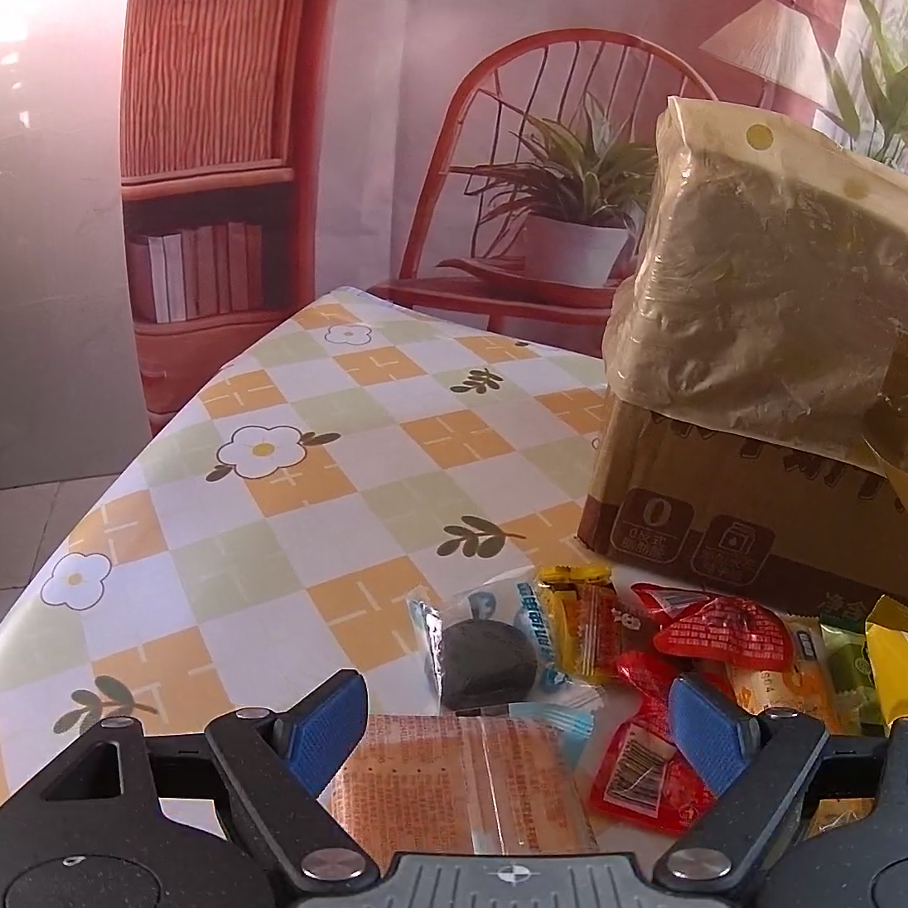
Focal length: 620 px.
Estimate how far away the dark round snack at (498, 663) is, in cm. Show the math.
True span ≈ 3.8 cm
Endpoints: (441, 665), (537, 662)
Apparent span = sqrt((537 - 441)^2 + (665 - 662)^2) = 96 px
Distance from the camera = focal length * true span / apparent span = 620 * 3.8 / 96 = 24.5 cm
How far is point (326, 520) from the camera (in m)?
0.32
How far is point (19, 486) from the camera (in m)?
0.94
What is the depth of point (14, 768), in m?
0.18
